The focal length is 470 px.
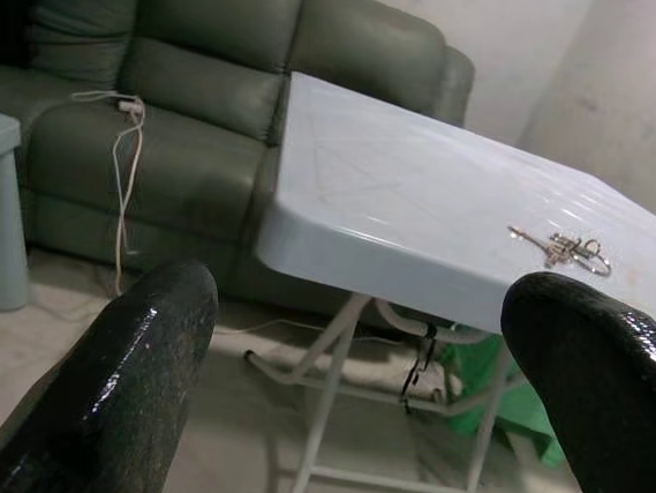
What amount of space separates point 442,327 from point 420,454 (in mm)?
401

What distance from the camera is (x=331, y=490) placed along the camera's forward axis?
0.901 m

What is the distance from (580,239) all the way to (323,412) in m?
0.493

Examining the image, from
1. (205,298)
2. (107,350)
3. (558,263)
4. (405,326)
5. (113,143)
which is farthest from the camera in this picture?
(113,143)

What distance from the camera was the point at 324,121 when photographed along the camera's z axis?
0.564 m

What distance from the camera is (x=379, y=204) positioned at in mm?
360

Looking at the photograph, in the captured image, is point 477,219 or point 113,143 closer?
point 477,219

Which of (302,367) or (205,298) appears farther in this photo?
(302,367)

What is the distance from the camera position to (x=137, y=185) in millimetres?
1031

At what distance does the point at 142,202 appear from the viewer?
105.0 cm

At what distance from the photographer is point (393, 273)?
0.297m

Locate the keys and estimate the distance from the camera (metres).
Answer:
(564, 248), 0.421 metres

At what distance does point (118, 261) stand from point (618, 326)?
1.172 m

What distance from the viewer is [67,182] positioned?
1027 mm

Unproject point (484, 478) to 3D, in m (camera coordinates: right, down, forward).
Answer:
(0.355, 0.524, 1.052)

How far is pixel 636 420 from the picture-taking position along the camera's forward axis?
0.064 m

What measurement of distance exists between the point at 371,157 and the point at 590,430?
1.425 ft

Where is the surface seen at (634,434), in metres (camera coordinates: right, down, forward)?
(0.043, 0.026, 0.065)
